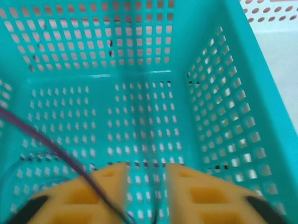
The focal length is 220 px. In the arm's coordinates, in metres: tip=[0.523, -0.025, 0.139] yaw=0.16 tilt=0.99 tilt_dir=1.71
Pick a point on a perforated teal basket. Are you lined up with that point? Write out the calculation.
Perforated teal basket: at (133, 33)
Going straight down, the gripper lands at: (143, 198)
Error right in the picture ≈ -0.011 m
Error up in the picture ≈ 0.153 m
Picture right, in the arm's axes = (cos(yaw), sin(yaw)) = (cos(0.16), sin(0.16)) = (0.987, 0.159)
Picture up, in the arm's axes = (-sin(yaw), cos(yaw)) = (-0.159, 0.987)
Move = error right * picture right + error up * picture up = -0.011 * (0.987, 0.159) + 0.153 * (-0.159, 0.987) = (-0.035, 0.149) m
New position = tip + move = (0.523, -0.025) + (-0.035, 0.149) = (0.488, 0.124) m
Distance to move = sqrt((-0.035)^2 + 0.149^2) = 0.153 m
Lined up (within 0.02 m)? 0.153 >= 0.02, so no
